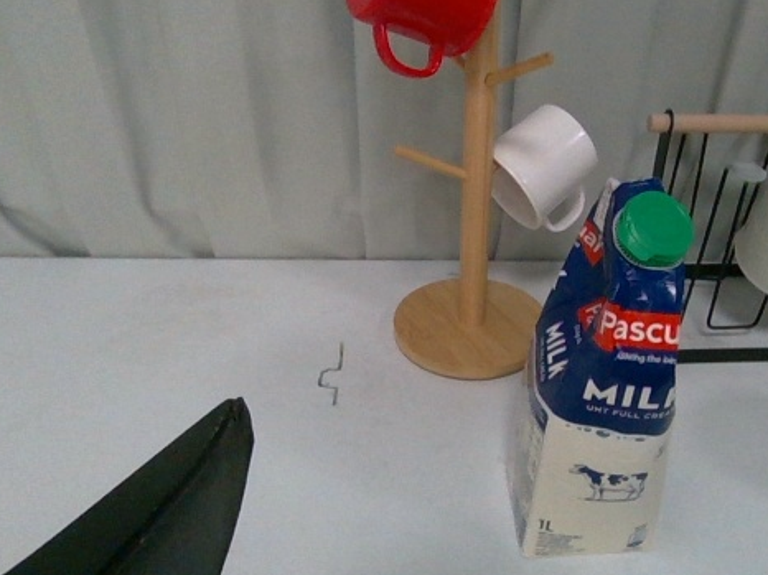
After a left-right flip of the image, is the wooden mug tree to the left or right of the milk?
Right.
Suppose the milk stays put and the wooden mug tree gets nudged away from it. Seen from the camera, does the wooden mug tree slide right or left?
Left.
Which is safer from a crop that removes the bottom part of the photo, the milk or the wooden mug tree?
The wooden mug tree.
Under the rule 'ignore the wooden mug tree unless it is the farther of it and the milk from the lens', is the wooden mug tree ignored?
No.
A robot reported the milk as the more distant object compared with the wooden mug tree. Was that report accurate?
No.
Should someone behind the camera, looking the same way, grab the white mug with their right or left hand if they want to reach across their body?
Left.
